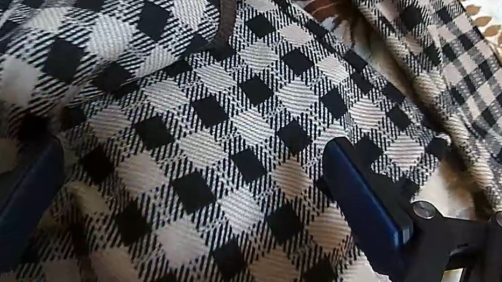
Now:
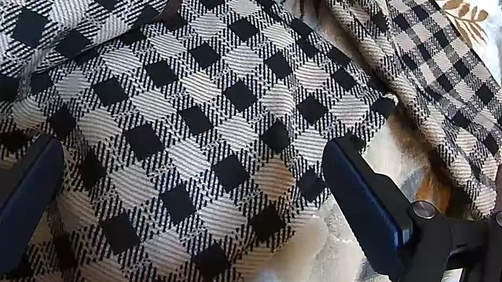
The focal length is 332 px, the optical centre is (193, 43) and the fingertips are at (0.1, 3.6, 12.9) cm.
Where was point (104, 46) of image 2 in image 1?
[146, 78]
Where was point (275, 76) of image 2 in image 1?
[330, 116]
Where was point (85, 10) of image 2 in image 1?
[129, 41]
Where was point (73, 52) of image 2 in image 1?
[111, 86]
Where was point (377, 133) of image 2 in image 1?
[430, 176]
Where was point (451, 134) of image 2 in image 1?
[496, 174]
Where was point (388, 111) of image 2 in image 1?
[441, 152]
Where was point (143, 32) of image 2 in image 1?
[189, 62]
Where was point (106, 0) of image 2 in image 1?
[152, 29]
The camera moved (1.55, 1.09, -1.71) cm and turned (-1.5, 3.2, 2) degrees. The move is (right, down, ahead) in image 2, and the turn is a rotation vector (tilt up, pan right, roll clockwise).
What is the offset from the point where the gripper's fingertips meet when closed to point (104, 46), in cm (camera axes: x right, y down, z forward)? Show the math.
Match in image 1: (146, 78)
Lens distortion: small
Corrected for the turn = (146, 78) rotated by (1.5, -3.2, -2) degrees = (128, 71)
Disparity in y = 71 − 46 = 25 px
Pixels from centre = 71 − 43 = 28 px
Depth = (focal length × move down − pixels from centre × move ahead) ÷ disparity = (332 × 1.09 − 28 × (-1.71)) ÷ 25 = (361.88 − (-47.88)) ÷ 25 = 409.76 ÷ 25 = 16.4 cm
Right of the camera = (x − centre x) × depth ÷ focal length = (104 − 193) × 16.4 ÷ 332 = -4.4 cm
Down from the camera = (y − centre y) × depth ÷ focal length = (46 − 43) × 16.4 ÷ 332 = 0.1 cm
Offset = (right, down, depth) − fingertips = (-4.4, 0.1, 16.4) − (0.1, 3.6, 12.9) = (-4.5, -3.5, 3.5) cm
Would the fingertips close on that exact spot? no
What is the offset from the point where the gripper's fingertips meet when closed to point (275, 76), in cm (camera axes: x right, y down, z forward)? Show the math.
Match in image 1: (330, 116)
Lens distortion: too large to triangulate
Depth ≈ 16.2 cm
Right of the camera = (x − centre x) × depth ÷ focal length = (275 − 193) × 16.2 ÷ 332 = 4.0 cm
Down from the camera = (y − centre y) × depth ÷ focal length = (76 − 43) × 16.2 ÷ 332 = 1.6 cm
Offset = (right, down, depth) − fingertips = (4.0, 1.6, 16.2) − (0.1, 3.6, 12.9) = (3.9, -2.0, 3.3) cm
Would the fingertips close on that exact spot? no
